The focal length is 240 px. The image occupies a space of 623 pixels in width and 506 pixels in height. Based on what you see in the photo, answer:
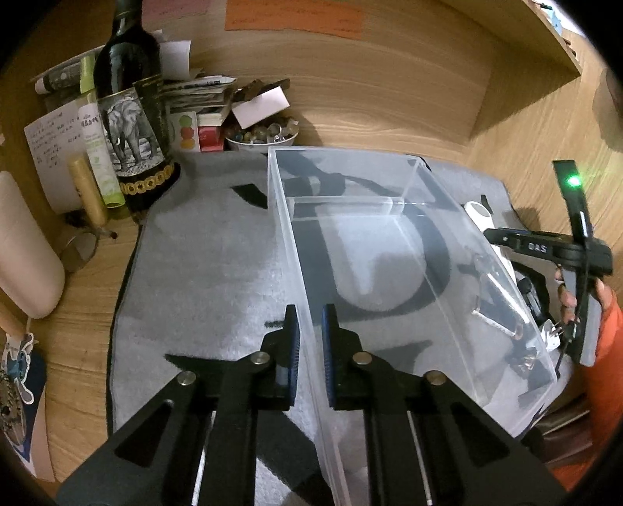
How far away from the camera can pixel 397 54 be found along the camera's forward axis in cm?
28.6

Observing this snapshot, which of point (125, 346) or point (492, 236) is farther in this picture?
point (492, 236)

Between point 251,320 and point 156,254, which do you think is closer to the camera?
point 251,320

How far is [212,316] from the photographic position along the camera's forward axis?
0.551 ft

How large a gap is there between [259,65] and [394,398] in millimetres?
408

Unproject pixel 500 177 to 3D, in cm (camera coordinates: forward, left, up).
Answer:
(36.6, -39.8, 15.5)

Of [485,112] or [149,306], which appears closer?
[149,306]

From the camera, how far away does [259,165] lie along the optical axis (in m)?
0.283

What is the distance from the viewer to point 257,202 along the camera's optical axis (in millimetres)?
258

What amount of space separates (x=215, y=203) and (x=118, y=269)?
132mm

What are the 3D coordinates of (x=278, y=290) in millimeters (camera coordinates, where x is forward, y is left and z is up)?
(192, 26, -32)

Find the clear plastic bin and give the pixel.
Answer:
[389, 249]

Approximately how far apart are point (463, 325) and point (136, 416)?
242 mm

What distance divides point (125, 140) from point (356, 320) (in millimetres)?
258

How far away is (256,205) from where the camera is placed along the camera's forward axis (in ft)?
0.834

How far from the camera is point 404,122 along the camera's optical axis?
39.4 centimetres

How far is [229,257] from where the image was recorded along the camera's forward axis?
0.678ft

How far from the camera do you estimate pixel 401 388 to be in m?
0.065
